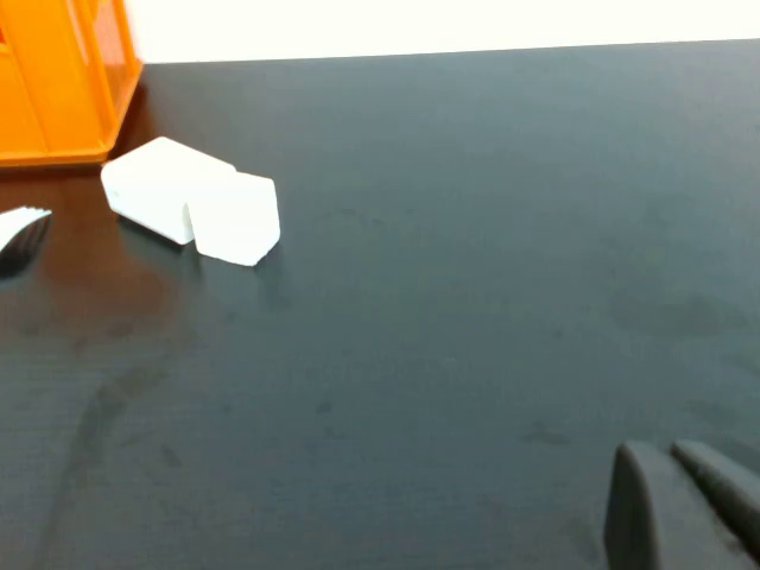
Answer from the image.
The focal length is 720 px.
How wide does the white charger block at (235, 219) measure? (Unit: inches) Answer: 1.6 in.
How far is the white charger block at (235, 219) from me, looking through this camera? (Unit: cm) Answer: 33.3 cm.
